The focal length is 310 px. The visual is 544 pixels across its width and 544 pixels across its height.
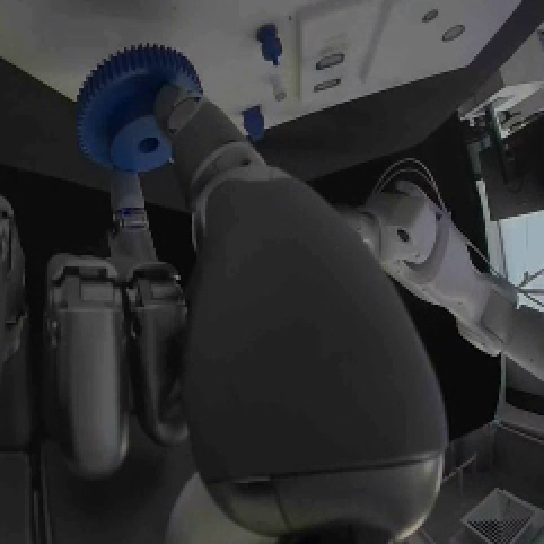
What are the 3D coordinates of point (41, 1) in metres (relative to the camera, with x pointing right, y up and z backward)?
(-0.100, 0.099, -0.086)

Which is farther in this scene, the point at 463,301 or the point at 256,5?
the point at 463,301

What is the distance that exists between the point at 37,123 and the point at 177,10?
0.137m

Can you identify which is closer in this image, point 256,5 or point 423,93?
point 256,5

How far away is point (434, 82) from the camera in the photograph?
0.338m

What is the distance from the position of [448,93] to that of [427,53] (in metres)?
0.188

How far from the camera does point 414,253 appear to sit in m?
0.402

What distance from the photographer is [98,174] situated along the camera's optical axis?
304mm

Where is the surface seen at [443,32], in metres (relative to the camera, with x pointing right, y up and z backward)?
(0.158, 0.154, -0.212)

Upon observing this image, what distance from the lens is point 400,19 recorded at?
0.186 metres

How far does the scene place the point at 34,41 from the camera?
104 millimetres

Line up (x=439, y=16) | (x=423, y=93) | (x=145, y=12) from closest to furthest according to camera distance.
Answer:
1. (x=145, y=12)
2. (x=439, y=16)
3. (x=423, y=93)

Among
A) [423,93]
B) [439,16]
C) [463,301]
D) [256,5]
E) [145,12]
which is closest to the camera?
[145,12]

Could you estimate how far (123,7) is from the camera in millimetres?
114

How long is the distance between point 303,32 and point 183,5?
8.3 centimetres

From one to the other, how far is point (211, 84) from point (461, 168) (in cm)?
144.7

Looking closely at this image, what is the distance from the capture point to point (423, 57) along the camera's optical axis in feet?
0.835

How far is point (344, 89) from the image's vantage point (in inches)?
11.35

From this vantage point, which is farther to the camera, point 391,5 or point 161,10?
point 391,5

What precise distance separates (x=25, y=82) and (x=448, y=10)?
0.304 m

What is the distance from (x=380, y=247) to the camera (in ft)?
1.349

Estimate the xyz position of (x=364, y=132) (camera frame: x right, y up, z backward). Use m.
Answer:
(0.156, 0.175, -0.468)

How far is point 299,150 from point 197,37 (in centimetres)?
32.1
